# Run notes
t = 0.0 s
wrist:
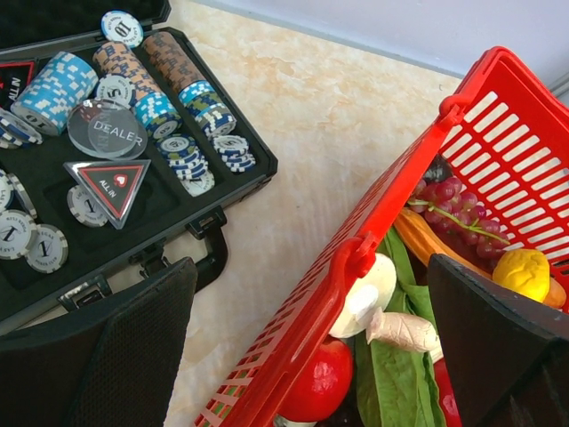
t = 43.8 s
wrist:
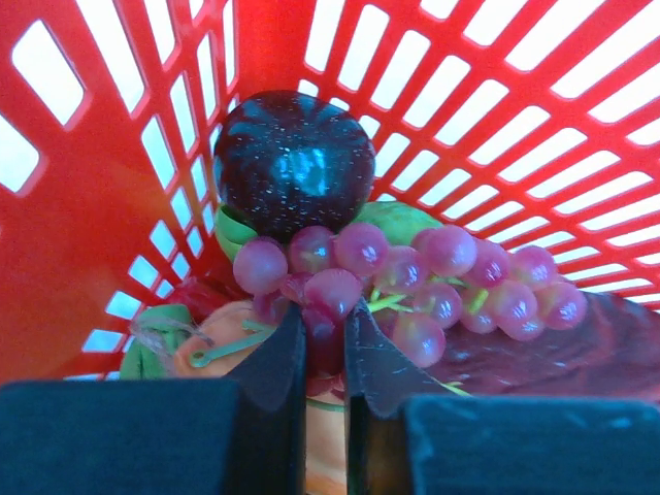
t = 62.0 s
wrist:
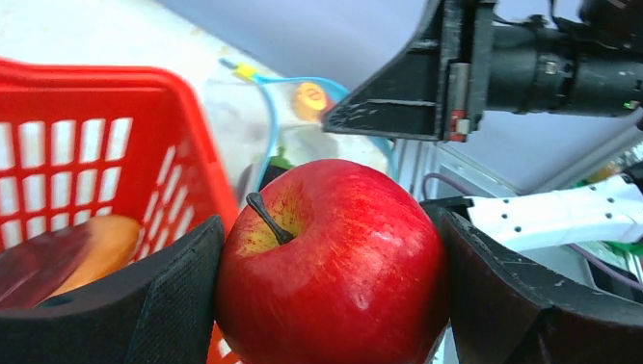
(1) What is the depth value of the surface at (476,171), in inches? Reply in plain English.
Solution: The camera is 30.6 inches from the surface at (476,171).
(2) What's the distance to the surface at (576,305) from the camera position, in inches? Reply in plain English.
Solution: The surface at (576,305) sits about 2.8 inches away.
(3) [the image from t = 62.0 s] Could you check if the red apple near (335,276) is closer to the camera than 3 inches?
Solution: no
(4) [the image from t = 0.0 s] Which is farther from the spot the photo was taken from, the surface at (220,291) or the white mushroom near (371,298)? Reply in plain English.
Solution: The surface at (220,291), I'd say.
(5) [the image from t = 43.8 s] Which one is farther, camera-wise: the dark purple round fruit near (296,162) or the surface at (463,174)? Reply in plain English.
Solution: Farther: the surface at (463,174)
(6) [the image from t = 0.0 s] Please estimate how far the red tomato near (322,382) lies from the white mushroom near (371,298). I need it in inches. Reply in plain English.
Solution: Roughly 3.1 inches.
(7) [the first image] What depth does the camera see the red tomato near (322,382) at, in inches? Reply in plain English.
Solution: It's roughly 11.6 inches from the lens.
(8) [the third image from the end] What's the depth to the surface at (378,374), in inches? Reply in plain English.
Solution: Its depth is about 12.5 inches.
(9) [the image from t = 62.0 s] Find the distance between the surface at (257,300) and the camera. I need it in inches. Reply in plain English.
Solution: It's about 4.4 inches away.
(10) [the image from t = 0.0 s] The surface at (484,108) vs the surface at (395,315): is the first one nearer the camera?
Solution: no
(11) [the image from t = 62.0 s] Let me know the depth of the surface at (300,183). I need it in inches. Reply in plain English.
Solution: I'd estimate 5.2 inches.
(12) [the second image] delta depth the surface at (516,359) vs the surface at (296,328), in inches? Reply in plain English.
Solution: 3.1 inches.
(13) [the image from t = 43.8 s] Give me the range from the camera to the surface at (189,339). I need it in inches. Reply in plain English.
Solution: It's 6.1 inches away.
